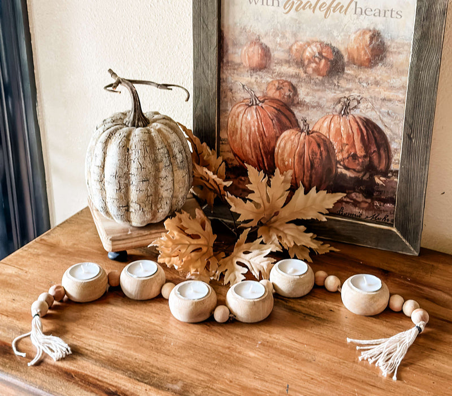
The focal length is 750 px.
The estimated width of the white distressed pumpkin at pixel (x=138, y=165) is 0.129 metres.
